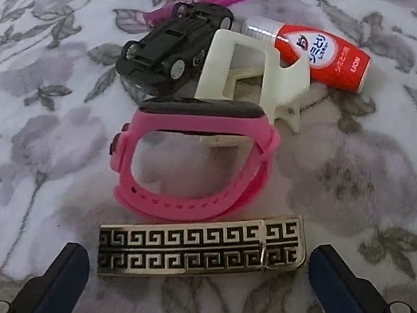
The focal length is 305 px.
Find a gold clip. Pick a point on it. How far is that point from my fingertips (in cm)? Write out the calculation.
Where the fingertips would meet: pixel (198, 244), depth ≈ 12.9 cm
Gold clip: pixel (200, 245), depth ≈ 11.0 cm
Ahead = object depth − fingertip depth = 11.0 − 12.9 = -1.9 cm
Right of the fingertips ≈ 0.1 cm
Down from the fingertips ≈ -0.5 cm
Distance = √(ahead² + right² + down²) = √((-1.9)² + 0.1² + (-0.5)²) = 2.0 cm
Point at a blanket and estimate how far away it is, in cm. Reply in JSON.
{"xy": [364, 159], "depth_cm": 13.0}
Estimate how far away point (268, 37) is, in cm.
15.6
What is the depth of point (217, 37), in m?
0.137
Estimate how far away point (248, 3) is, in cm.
19.1
